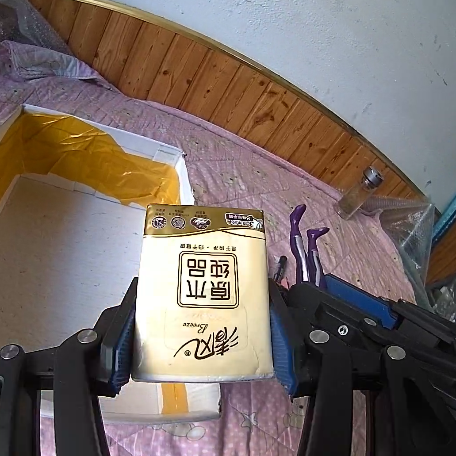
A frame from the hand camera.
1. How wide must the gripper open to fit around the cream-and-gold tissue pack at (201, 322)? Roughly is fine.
5 centimetres
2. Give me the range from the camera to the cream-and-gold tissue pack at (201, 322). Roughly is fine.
9 centimetres
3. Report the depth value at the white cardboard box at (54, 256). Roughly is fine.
29 centimetres
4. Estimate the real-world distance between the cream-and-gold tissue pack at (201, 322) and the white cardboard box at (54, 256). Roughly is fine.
26 centimetres
